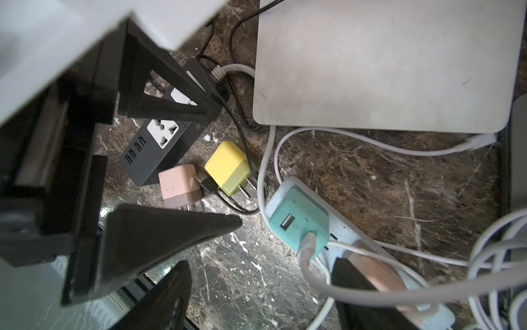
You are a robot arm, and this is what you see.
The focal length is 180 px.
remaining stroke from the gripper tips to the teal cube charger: 38 millimetres
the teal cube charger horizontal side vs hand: right
